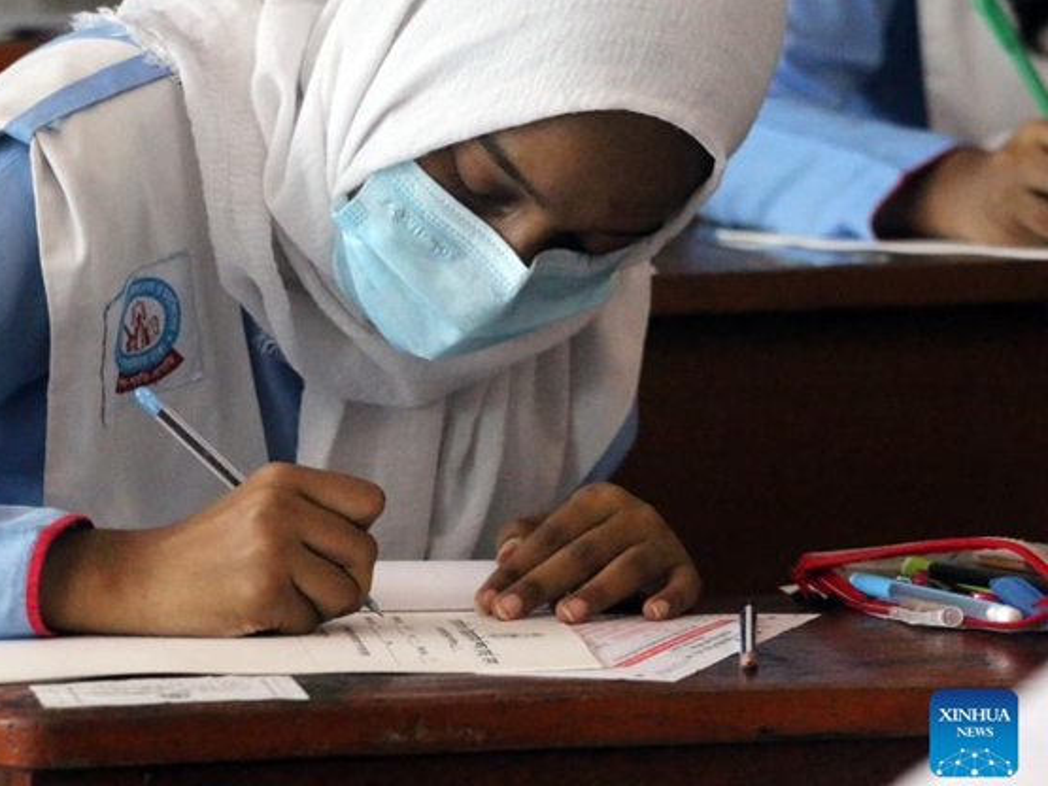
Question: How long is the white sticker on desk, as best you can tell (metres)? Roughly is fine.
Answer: 0.1 m.

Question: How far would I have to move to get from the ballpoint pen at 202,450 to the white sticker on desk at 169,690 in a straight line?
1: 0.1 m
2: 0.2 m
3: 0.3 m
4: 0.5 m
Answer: 3

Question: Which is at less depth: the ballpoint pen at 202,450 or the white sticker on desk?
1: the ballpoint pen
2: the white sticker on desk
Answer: 2

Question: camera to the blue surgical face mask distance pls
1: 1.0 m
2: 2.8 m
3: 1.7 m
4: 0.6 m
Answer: 3

